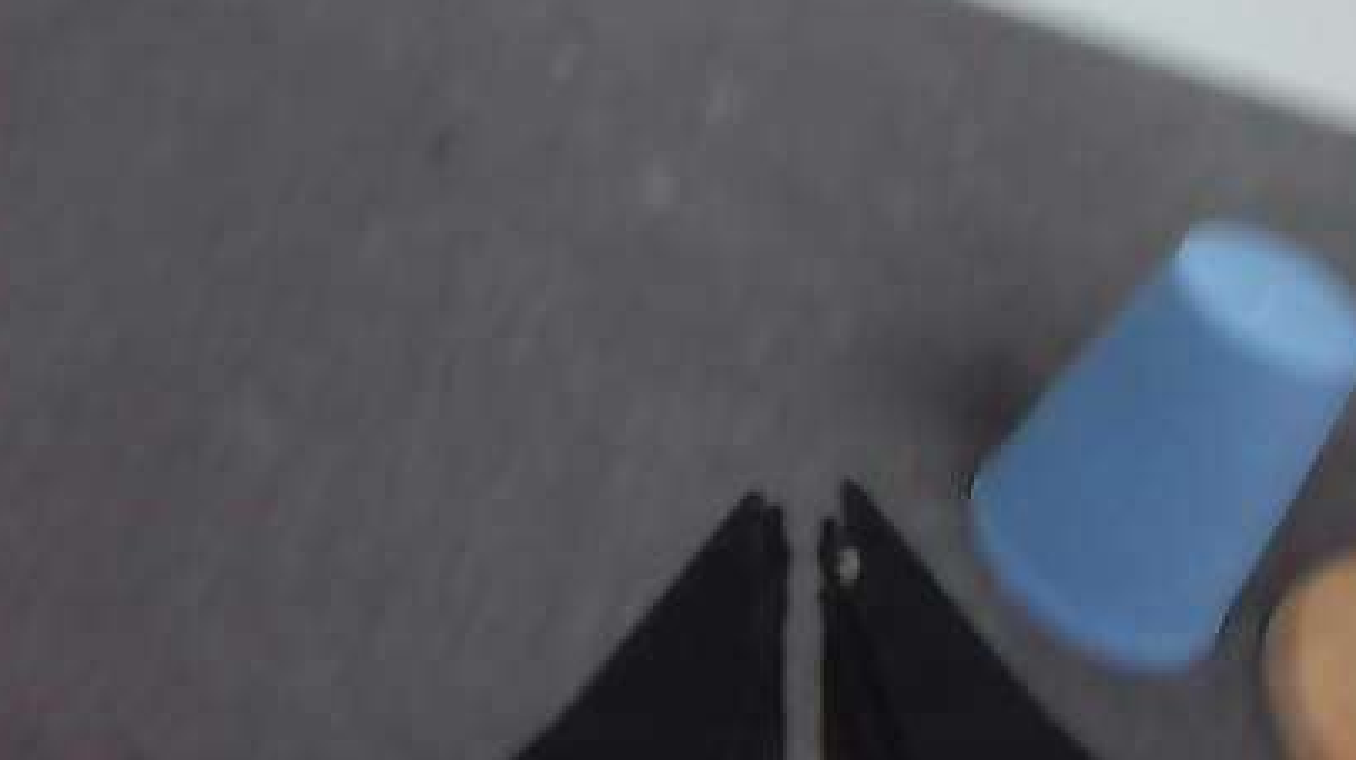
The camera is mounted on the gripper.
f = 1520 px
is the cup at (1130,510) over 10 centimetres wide No.
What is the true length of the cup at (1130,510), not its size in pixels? I'd say 13.1 centimetres.
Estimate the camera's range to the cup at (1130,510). Close to 42.2 centimetres.
